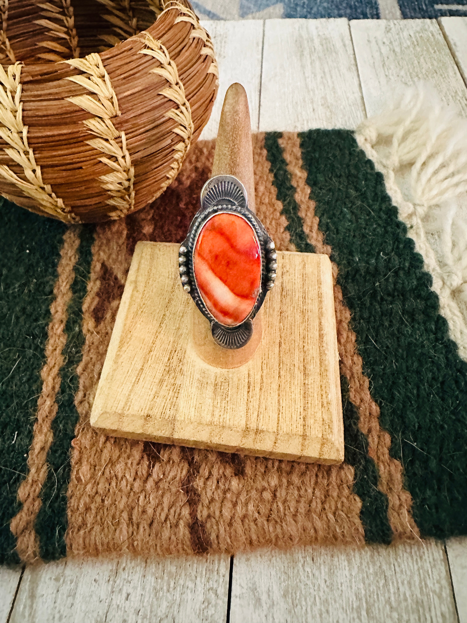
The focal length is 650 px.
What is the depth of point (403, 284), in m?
0.237
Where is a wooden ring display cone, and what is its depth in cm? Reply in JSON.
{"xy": [215, 377], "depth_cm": 20.3}
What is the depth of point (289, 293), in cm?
22.0
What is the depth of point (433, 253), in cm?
24.4
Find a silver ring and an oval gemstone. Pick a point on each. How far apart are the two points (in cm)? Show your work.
Silver ring: pixel (228, 261), depth ≈ 17.9 cm
Oval gemstone: pixel (228, 268), depth ≈ 17.9 cm
Difference in the image plane ≈ 0.2 cm
Depth difference = 17.9 - 17.9 = 0.0 cm
Straight-line distance = √(difference in the image plane² + depth difference²) = √(0.2² + 0.0²) = 0.2 cm
